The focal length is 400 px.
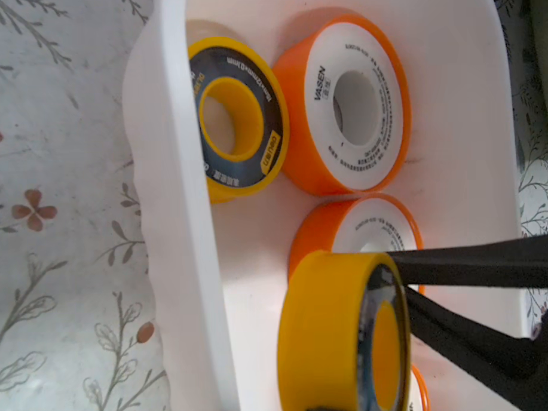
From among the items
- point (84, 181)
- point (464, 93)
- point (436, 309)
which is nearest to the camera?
point (84, 181)

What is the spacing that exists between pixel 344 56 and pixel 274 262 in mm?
85

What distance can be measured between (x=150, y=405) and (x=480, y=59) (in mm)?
187

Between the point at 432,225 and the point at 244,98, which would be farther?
the point at 432,225

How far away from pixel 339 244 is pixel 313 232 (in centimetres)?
1.4

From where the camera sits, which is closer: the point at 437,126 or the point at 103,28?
the point at 103,28

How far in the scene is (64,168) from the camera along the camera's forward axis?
127 mm

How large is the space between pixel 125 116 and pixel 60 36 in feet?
0.097

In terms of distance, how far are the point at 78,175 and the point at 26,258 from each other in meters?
0.029

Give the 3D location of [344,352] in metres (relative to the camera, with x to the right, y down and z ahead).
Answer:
(0.017, 0.035, 0.100)

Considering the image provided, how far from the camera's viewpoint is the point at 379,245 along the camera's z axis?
0.185m

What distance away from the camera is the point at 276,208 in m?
0.175

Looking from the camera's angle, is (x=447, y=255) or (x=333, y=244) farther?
(x=333, y=244)

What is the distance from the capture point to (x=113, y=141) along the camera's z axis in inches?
5.39

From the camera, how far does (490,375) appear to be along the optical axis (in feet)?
0.438

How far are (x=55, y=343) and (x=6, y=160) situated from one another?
55 millimetres

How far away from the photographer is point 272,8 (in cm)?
16.6

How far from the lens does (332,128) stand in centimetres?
16.7

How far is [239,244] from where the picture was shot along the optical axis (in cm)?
16.5

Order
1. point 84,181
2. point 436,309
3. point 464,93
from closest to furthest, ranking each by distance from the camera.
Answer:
point 84,181 < point 436,309 < point 464,93

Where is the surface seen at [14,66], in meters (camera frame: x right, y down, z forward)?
(-0.079, -0.039, 0.121)

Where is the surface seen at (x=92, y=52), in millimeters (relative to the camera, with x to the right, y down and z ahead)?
(-61, -47, 135)

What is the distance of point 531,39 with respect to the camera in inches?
13.90
